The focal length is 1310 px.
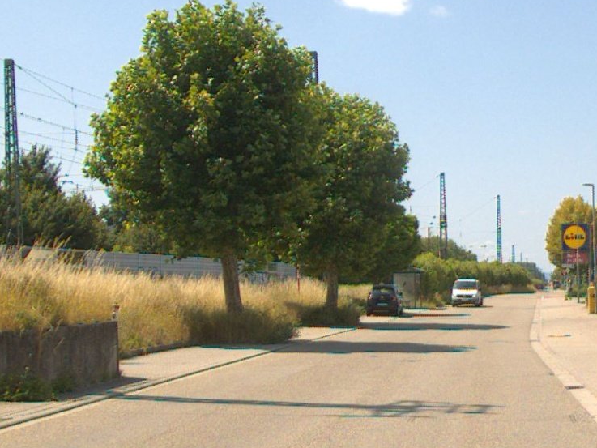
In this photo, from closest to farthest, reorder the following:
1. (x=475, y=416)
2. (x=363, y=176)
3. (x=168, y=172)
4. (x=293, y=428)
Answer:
(x=293, y=428), (x=475, y=416), (x=168, y=172), (x=363, y=176)

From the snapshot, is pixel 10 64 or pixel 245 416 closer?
pixel 245 416

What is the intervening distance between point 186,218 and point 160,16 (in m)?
5.39

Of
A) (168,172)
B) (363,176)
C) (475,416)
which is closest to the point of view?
(475,416)

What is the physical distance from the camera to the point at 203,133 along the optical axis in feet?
116

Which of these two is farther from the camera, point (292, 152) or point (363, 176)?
point (363, 176)

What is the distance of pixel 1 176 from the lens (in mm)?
80062

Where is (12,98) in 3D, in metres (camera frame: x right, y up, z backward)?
(-14.62, 6.14, -70.98)

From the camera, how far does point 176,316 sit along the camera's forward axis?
35467mm

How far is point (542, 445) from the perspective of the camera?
511 inches

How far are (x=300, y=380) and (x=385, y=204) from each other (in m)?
31.9

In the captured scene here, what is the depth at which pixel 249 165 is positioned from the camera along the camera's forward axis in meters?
35.9

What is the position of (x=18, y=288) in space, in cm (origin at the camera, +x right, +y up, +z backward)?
(-386, -87, -1898)

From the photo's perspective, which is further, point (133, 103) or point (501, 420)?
point (133, 103)

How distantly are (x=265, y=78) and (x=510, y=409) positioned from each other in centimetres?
2111

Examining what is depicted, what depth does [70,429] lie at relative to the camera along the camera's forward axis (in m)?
15.1

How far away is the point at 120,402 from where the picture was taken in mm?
18583

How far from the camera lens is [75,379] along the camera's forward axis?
19.9 meters

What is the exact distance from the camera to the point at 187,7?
121ft

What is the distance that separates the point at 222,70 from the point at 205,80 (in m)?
0.52

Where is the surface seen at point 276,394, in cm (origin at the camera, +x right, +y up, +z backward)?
(-32, -245, -1996)

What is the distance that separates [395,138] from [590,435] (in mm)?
42416

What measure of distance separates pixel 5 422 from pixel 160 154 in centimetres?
2105
